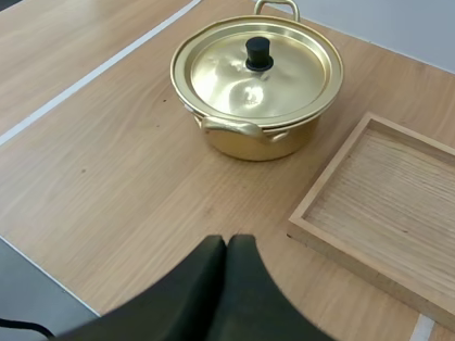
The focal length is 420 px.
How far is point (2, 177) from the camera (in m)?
0.412
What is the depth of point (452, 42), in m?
0.507
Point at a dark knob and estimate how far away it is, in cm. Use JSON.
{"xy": [260, 61], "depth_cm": 40.2}
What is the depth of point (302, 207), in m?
0.368
